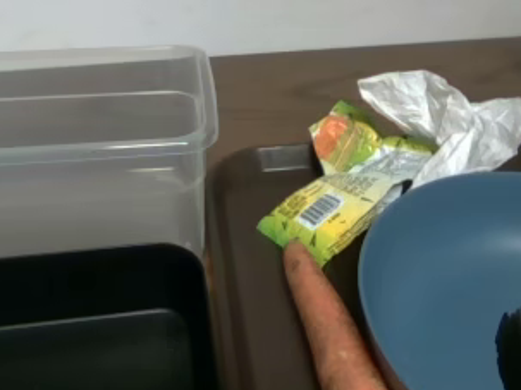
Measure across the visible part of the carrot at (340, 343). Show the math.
True span ~ 2.3 cm
Edge pixels: (313, 355), (359, 336)
Span in pixels = sqrt((359 - 313)**2 + (355 - 336)**2) = 50 px
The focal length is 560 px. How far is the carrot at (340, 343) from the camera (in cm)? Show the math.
Depth = focal length * true span / span in pixels = 560 * 2.3 / 50 = 25.8 cm
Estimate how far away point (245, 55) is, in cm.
62.5
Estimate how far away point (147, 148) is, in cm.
27.4
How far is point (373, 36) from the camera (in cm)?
64.2
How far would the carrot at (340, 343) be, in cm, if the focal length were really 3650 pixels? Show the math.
Depth = focal length * true span / span in pixels = 3650 * 2.3 / 50 = 167.9 cm
